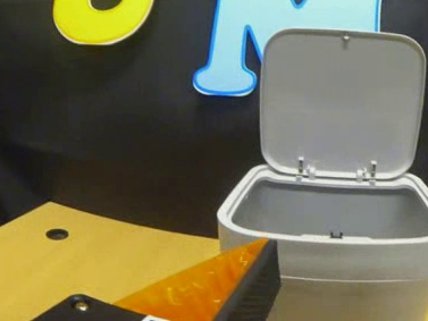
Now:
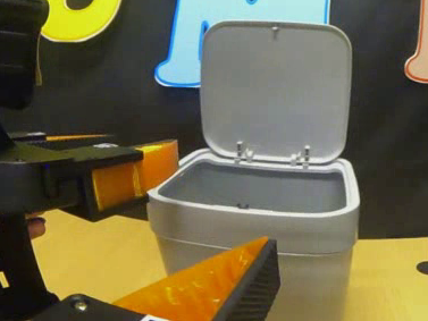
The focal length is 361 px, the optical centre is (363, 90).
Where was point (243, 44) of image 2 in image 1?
[310, 54]
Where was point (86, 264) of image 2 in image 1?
[119, 283]
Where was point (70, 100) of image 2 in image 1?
[96, 107]
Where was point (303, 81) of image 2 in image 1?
[373, 93]
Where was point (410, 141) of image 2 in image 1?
out of view
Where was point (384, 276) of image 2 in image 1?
out of view
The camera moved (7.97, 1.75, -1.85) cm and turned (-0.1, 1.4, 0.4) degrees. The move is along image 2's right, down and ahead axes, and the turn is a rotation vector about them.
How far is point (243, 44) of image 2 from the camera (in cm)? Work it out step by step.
Match in image 1: (310, 54)
Lens distortion: too large to triangulate
Depth ≈ 44.6 cm
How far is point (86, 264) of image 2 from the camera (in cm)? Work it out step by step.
Match in image 1: (119, 283)
Lens distortion: too large to triangulate
Depth ≈ 44.0 cm
